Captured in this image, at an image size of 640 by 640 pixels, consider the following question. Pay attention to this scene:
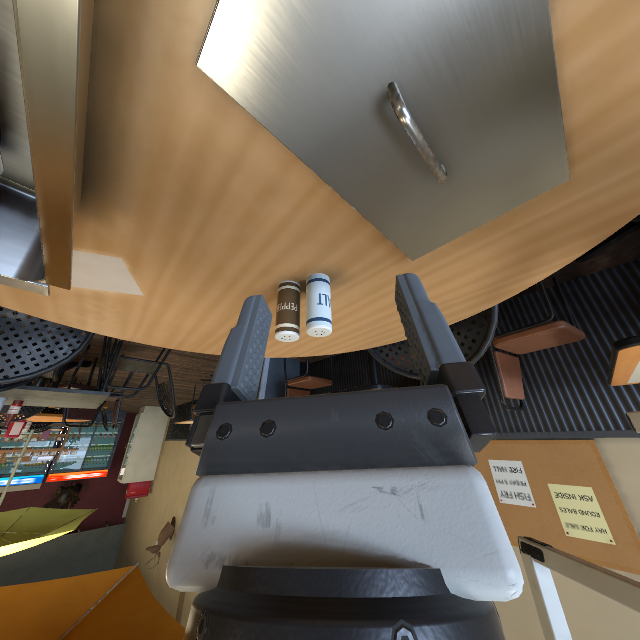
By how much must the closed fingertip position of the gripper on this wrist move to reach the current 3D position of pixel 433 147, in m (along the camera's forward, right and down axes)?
(0.092, 0.099, -0.146)

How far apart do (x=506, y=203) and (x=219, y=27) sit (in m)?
0.309

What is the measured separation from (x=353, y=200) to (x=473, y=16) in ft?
0.472

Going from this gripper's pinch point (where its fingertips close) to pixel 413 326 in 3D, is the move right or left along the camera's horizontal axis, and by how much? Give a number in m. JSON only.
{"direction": "right", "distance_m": 0.033}

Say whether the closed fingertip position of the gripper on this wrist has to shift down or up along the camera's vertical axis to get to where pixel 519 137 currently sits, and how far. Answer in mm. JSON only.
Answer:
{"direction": "up", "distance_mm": 150}

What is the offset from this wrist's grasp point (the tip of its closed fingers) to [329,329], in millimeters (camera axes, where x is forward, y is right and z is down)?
(233, 9, 27)

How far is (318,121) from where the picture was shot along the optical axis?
0.662ft

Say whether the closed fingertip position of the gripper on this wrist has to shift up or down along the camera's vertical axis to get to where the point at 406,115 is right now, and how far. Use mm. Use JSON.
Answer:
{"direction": "up", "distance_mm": 136}

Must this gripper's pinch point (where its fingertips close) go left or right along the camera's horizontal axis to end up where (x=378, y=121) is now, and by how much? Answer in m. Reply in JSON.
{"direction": "right", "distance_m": 0.044}

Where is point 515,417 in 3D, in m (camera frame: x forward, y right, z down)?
(1.761, 1.427, 0.712)

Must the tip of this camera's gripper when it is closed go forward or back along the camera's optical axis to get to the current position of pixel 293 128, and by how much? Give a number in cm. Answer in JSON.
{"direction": "forward", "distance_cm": 7.6}

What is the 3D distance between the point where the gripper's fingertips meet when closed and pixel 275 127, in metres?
0.174

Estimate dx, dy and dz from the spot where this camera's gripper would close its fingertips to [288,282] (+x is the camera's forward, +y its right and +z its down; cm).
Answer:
(28.3, -5.9, -5.2)

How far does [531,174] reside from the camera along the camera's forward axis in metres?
0.246

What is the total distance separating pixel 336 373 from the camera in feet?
10.425

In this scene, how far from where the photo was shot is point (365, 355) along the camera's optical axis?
2920 millimetres

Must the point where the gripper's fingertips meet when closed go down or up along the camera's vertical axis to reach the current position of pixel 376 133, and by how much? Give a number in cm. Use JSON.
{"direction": "up", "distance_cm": 15.0}

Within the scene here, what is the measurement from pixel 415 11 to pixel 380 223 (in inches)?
6.58

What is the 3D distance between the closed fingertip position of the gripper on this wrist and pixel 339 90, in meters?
0.171

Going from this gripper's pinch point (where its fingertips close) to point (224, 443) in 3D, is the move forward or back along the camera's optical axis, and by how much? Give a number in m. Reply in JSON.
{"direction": "back", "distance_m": 0.064}
